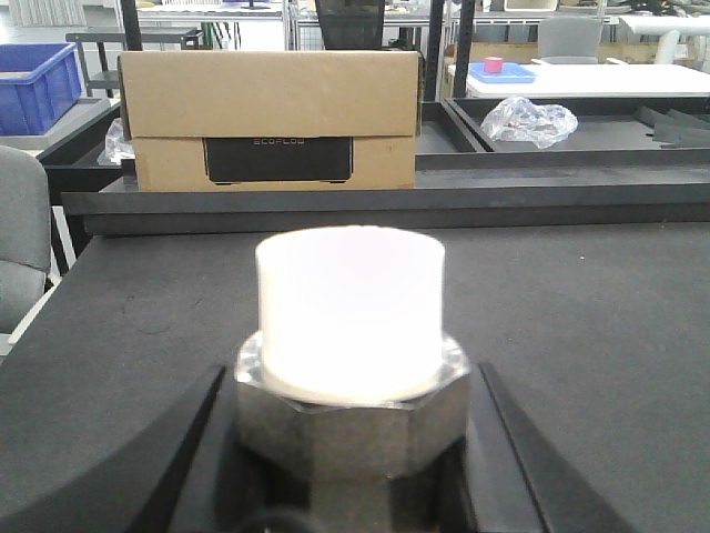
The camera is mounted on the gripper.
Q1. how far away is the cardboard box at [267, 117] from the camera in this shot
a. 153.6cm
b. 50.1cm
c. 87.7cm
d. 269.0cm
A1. c

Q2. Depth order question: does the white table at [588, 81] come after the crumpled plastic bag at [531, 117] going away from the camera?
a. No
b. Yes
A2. b

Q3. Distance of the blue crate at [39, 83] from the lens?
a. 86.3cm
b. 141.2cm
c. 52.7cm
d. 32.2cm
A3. b

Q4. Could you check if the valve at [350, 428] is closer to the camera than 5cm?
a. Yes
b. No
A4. b

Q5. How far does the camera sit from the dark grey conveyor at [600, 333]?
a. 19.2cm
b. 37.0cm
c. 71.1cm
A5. c

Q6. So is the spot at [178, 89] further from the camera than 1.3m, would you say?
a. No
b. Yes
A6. a

